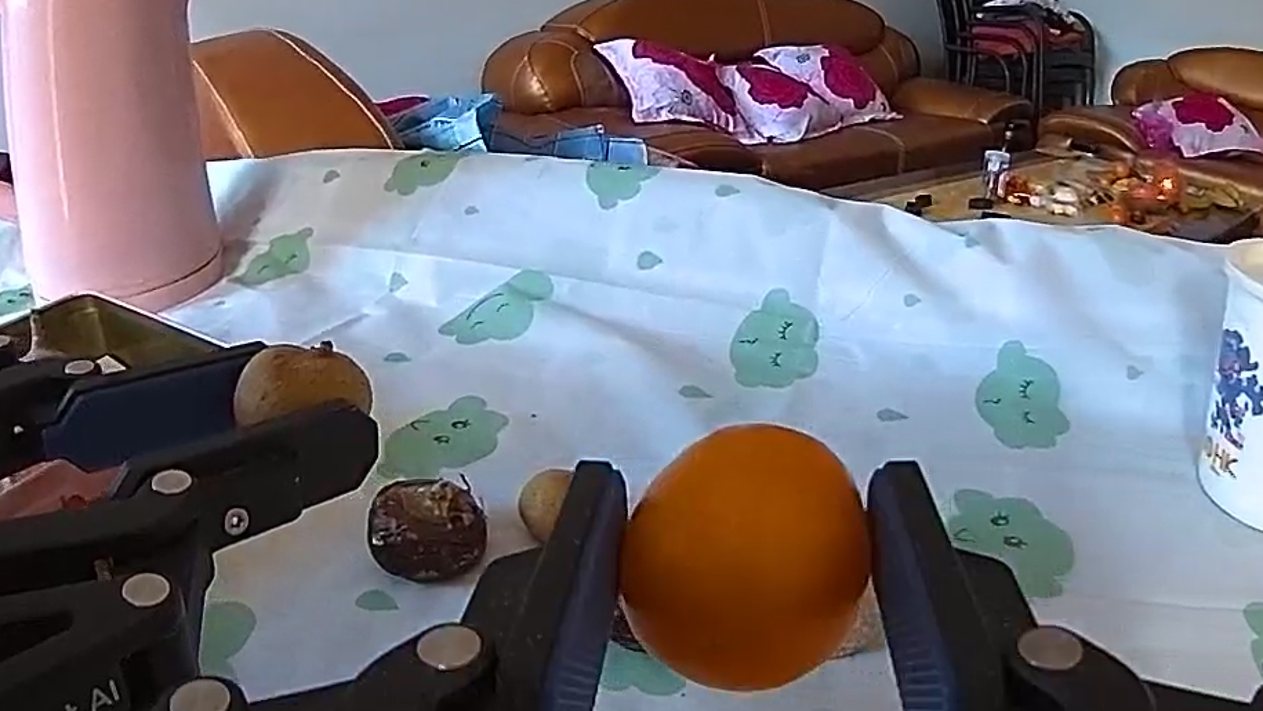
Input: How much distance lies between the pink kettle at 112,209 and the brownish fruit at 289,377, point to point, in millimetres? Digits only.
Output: 368
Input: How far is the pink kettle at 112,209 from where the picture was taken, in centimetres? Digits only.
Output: 38.8
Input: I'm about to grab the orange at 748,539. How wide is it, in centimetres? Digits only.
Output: 3.3
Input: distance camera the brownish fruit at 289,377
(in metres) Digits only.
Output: 0.147
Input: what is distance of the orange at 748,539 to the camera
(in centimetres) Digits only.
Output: 10.6
